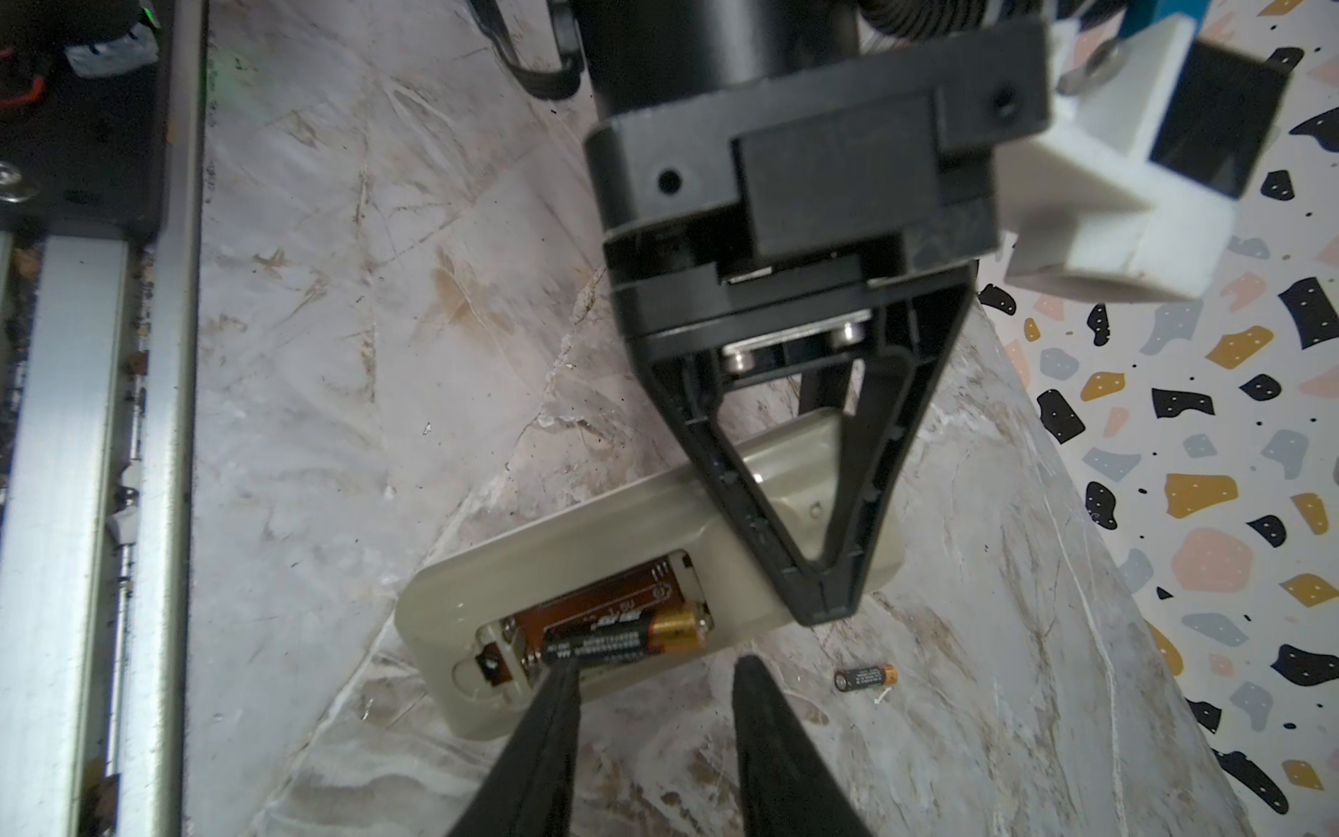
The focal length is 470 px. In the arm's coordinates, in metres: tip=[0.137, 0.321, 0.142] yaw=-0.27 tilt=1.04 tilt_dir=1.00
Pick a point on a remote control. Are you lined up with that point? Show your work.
Remote control: at (579, 536)
Going straight down, the gripper lands at: (598, 684)
Offset right in the image ≈ -0.013 m
Offset up in the image ≈ 0.031 m
Image right, in the arm's axes = (cos(yaw), sin(yaw)) = (cos(-0.27), sin(-0.27)) = (0.964, -0.267)
Image up, in the arm's axes = (-sin(yaw), cos(yaw)) = (0.267, 0.964)
Move = offset right · image right + offset up · image up = -0.013 · (0.964, -0.267) + 0.031 · (0.267, 0.964) = (-0.004, 0.033) m
Target = tip + move = (0.137, 0.321) + (-0.004, 0.033) = (0.133, 0.354) m
Length of the move = √((-0.004)² + 0.033²) = 0.033 m
Lined up (within 0.02 m)? 0.033 ≥ 0.02, so no
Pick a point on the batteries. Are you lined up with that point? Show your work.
Batteries: at (623, 637)
Going straight down, the gripper lands at: (598, 684)
Offset right in the image ≈ 0.001 m
Offset up in the image ≈ 0.010 m
Image right, in the arm's axes = (cos(yaw), sin(yaw)) = (cos(-0.27), sin(-0.27)) = (0.964, -0.267)
Image up, in the arm's axes = (-sin(yaw), cos(yaw)) = (0.267, 0.964)
Move = offset right · image right + offset up · image up = 0.001 · (0.964, -0.267) + 0.010 · (0.267, 0.964) = (0.004, 0.009) m
Target = tip + move = (0.137, 0.321) + (0.004, 0.009) = (0.141, 0.330) m
Length of the move = √(0.004² + 0.009²) = 0.010 m
Lined up (within 0.02 m)? 0.010 < 0.02, so yes
